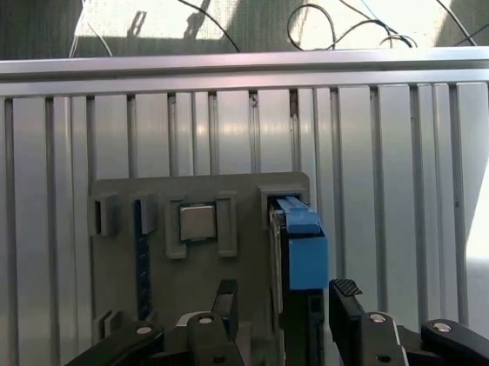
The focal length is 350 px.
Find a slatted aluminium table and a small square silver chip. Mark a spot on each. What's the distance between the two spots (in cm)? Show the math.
Slatted aluminium table: at (404, 210), depth ≈ 34.1 cm
Small square silver chip: at (196, 221), depth ≈ 31.8 cm
Difference in the image plane ≈ 20.1 cm
Depth difference = 34.1 − 31.8 = 2.3 cm
Distance = √(difference in the image plane² + depth difference²) = √(20.1² + 2.3²) = 20.2 cm
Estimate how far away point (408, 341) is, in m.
0.11
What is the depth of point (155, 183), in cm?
32.8
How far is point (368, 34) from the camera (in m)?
1.20
